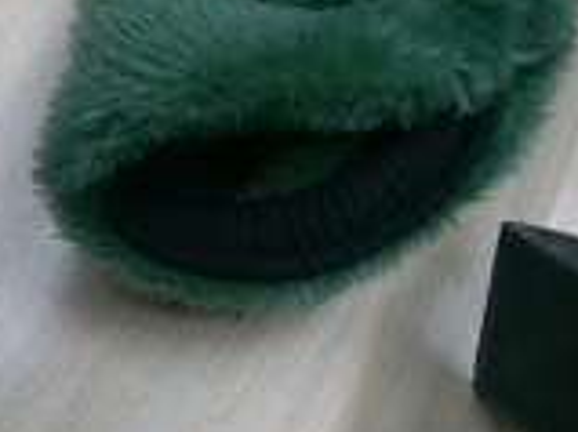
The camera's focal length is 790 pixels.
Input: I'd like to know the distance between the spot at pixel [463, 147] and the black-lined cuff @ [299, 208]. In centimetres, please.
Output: 1.9 centimeters
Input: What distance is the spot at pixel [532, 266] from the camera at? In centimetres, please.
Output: 9.0 centimeters
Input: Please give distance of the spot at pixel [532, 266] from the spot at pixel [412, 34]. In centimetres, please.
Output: 2.8 centimeters
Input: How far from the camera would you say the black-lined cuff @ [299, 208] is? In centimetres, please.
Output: 9.5 centimeters
